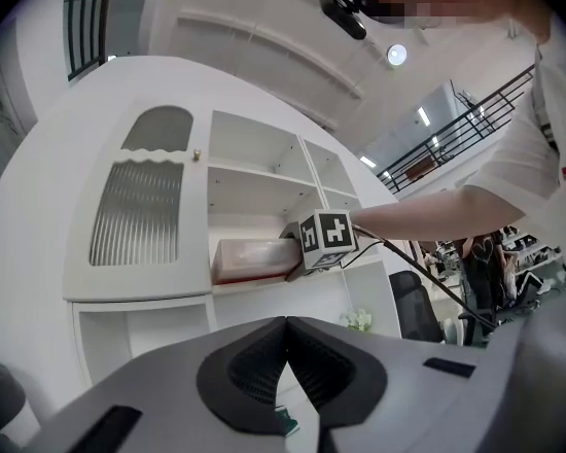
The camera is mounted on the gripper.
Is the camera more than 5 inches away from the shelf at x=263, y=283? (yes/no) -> Yes.
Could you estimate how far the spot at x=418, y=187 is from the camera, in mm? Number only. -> 2765
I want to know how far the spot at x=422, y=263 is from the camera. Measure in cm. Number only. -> 154.9
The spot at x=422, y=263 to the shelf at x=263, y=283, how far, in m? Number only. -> 2.236
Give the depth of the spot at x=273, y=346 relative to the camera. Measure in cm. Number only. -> 8.3
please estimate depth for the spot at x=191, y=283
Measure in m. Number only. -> 0.237
